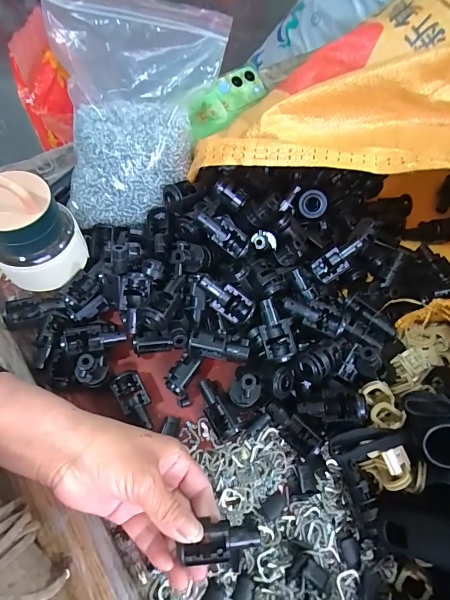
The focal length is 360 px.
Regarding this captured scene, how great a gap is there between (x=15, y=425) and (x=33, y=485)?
86 mm

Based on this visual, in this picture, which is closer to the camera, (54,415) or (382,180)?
(54,415)

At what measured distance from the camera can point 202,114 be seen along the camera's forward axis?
0.437 metres

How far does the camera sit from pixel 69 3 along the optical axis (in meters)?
0.292

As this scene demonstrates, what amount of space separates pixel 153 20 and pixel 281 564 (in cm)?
46.5

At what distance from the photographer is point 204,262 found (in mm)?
335

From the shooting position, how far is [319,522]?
28.8cm

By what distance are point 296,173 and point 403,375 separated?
0.223 metres

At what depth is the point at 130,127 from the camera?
0.342 metres

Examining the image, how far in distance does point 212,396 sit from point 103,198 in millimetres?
217

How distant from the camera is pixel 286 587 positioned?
10.38 inches

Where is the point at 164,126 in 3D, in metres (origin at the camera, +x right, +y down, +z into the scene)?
(-0.058, -0.165, 0.346)

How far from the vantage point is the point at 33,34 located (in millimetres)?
677

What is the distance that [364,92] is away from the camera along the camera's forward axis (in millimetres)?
294

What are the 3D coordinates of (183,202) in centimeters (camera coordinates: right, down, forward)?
(-4.1, -9.5, 35.4)

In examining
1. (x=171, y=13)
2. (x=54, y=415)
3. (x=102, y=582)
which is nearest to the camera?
(x=54, y=415)

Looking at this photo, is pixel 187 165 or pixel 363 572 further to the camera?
pixel 187 165

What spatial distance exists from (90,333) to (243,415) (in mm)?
156

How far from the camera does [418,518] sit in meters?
0.256

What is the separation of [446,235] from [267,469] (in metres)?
0.329

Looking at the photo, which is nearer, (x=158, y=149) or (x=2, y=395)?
(x=2, y=395)

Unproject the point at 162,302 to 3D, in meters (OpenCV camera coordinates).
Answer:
(-0.055, 0.002, 0.318)

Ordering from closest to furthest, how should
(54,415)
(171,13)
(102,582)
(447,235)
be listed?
(54,415) < (102,582) < (171,13) < (447,235)
